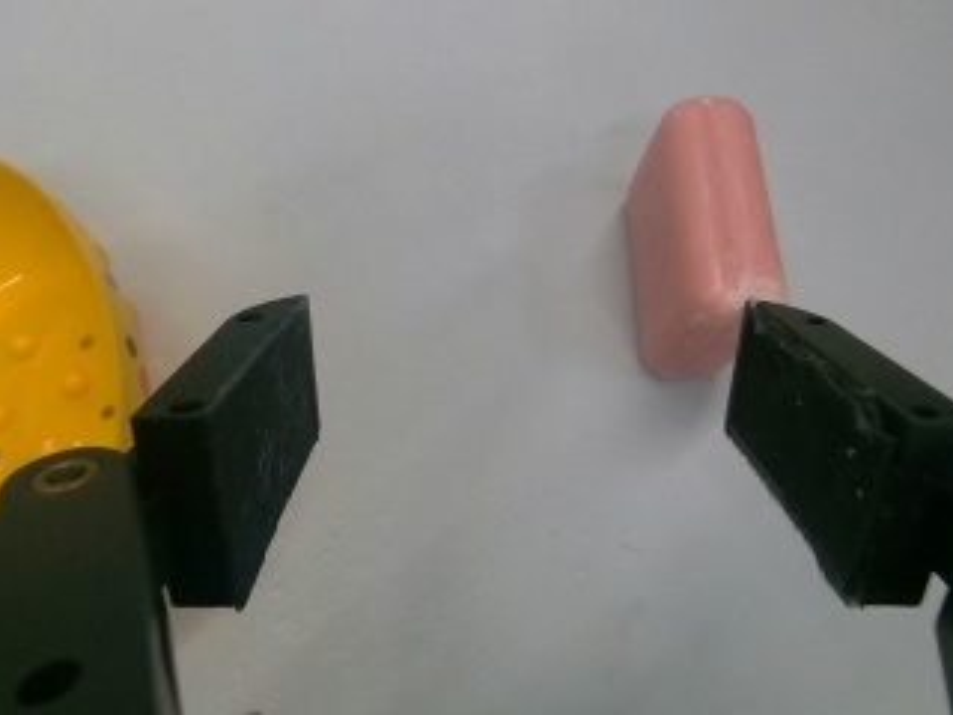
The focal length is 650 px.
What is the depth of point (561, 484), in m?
0.205
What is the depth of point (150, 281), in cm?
22.4
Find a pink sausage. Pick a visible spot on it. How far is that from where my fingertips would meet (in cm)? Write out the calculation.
Where the fingertips would meet: at (511, 329), depth ~ 10.8 cm
Pink sausage: at (698, 213), depth ~ 18.5 cm
Forward = object depth - fingertip depth = 18.5 - 10.8 = 7.7 cm
Right of the fingertips ~ 5.7 cm
Down from the fingertips ~ -3.7 cm
Total distance = sqrt(forward**2 + right**2 + down**2) = sqrt(7.7**2 + 5.7**2 + (-3.7)**2) = 10.3 cm
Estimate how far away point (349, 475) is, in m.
0.203
